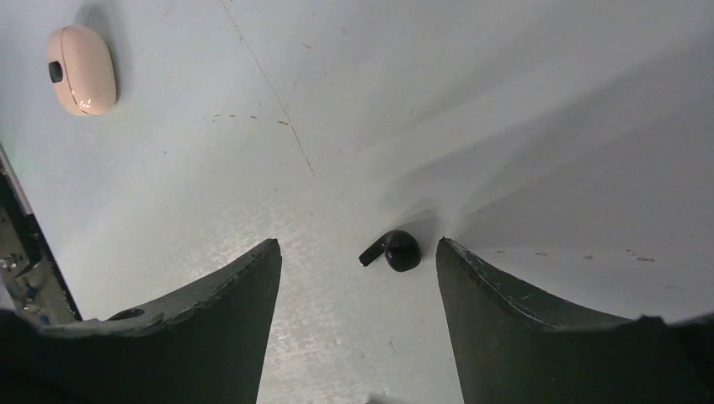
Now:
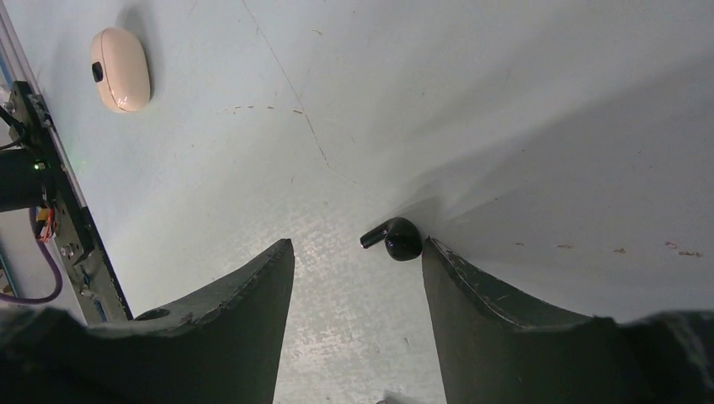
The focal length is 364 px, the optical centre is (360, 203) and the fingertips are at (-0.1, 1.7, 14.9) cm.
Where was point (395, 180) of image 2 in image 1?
[382, 191]
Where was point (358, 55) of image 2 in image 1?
[346, 71]
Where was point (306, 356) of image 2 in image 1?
[288, 364]
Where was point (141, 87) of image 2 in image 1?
[106, 89]
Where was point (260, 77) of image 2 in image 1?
[243, 86]
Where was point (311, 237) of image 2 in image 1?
[295, 246]
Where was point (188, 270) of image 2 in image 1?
[156, 281]
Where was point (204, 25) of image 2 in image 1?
[180, 31]
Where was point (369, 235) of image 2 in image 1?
[370, 250]
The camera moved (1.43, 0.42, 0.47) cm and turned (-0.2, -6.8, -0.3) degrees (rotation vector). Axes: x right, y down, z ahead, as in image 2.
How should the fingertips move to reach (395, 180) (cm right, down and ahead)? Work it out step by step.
Match in image 1: (382, 191)
Lens distortion: small
With the camera's turn undone = (382, 191) rotated by (0.2, 6.8, 0.3) degrees = (426, 190)
Shift in x = 426 − 395 = 31 px
Pixels from centre = 426 − 360 = 66 px
Depth = (focal length × move right − pixels from centre × move ahead) / shift = (364 × 1.43 − 66 × 0.47) / 31 = (520.52 − 31.02) / 31 = 489.5 / 31 = 15.8 cm
Right of the camera = (x − centre x) × depth / focal length = (395 − 360) × 15.8 / 364 = 1.5 cm
Down from the camera = (y − centre y) × depth / focal length = (180 − 203) × 15.8 / 364 = -1.0 cm
From the fingertips = (right, down, depth) − fingertips = (1.5, -1.0, 15.8) − (-0.1, 1.7, 14.9) = (1.6, -2.7, 0.9) cm
Is that point where the fingertips would close? no
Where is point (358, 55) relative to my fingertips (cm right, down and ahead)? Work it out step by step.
Match in image 1: (346, 71)
Lens distortion: small
With the camera's turn undone = (346, 71) rotated by (0.2, 6.8, 0.3) degrees = (390, 69)
Shift in x = 390 − 358 = 32 px
Pixels from centre = 390 − 360 = 30 px
Depth = (focal length × move right − pixels from centre × move ahead) / shift = (364 × 1.43 − 30 × 0.47) / 32 = (520.52 − 14.1) / 32 = 506.42 / 32 = 15.8 cm
Right of the camera = (x − centre x) × depth / focal length = (358 − 360) × 15.8 / 364 = -0.1 cm
Down from the camera = (y − centre y) × depth / focal length = (55 − 203) × 15.8 / 364 = -6.4 cm
From the fingertips = (right, down, depth) − fingertips = (-0.1, -6.4, 15.8) − (-0.1, 1.7, 14.9) = (0.0, -8.1, 0.9) cm
Is that point where the fingertips would close? no
